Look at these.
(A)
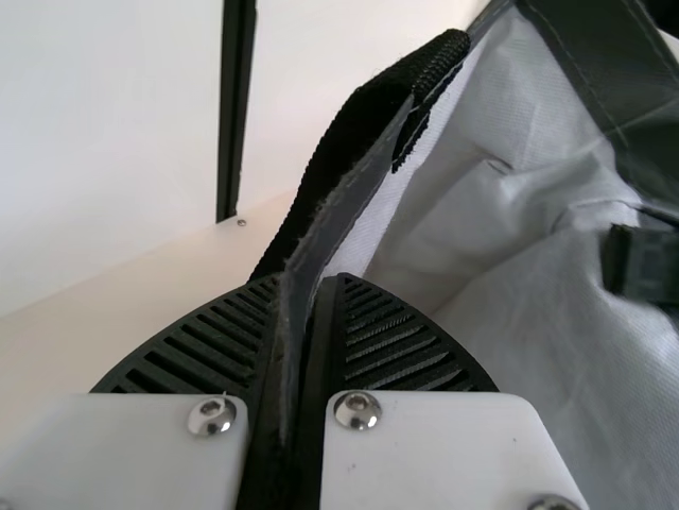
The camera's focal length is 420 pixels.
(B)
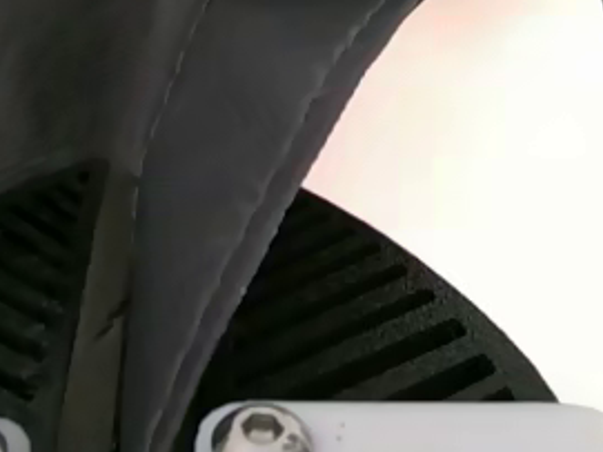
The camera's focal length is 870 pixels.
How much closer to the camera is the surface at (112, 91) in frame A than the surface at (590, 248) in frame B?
87mm

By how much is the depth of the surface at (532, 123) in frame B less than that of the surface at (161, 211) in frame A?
85mm

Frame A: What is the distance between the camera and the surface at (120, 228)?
530mm

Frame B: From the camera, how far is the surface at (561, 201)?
482mm

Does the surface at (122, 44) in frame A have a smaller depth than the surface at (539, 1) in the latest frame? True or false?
true

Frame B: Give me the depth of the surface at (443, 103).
442mm

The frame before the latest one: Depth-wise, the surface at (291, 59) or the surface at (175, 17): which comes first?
the surface at (175, 17)

